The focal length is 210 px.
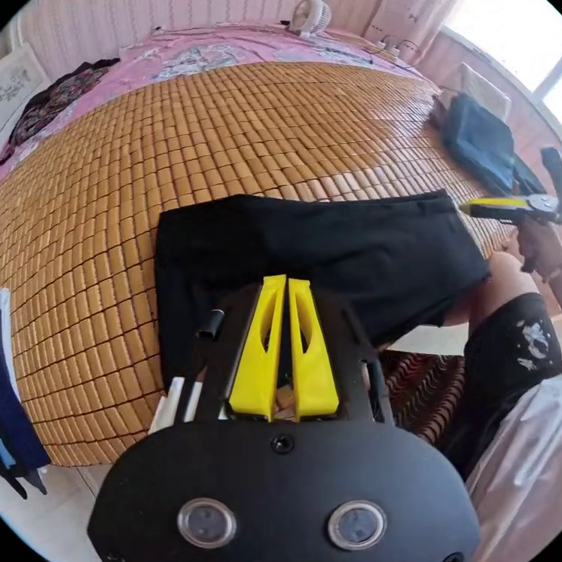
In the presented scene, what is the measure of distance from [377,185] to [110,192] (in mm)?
468

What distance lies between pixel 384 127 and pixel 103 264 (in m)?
0.638

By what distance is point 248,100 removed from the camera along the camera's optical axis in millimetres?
372

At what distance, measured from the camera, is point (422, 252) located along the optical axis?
29.4 cm

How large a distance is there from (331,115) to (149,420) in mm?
643

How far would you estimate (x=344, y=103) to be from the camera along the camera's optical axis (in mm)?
413

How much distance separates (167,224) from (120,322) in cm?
14.2

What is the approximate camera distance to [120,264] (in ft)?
0.798

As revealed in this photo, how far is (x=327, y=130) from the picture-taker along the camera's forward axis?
36.9 centimetres

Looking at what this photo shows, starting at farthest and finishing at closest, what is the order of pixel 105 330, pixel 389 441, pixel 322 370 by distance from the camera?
pixel 105 330, pixel 322 370, pixel 389 441

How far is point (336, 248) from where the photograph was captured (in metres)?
0.274

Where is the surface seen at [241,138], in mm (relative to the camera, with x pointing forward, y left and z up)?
(329, 74, 256)

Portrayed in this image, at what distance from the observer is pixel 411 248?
294mm

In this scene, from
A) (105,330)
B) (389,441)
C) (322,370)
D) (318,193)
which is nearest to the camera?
(389,441)

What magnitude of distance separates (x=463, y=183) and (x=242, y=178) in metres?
0.548

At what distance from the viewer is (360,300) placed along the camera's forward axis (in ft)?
0.854

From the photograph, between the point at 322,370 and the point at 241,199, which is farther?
the point at 241,199

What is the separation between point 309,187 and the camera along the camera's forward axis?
0.308 meters

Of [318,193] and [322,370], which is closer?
[322,370]

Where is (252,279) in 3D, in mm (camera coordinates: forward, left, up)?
(252, 34, 2)

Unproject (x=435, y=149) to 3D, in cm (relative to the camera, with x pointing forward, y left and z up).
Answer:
(41.2, -41.6, 35.7)

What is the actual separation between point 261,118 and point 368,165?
0.236 metres

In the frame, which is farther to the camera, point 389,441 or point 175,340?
point 175,340
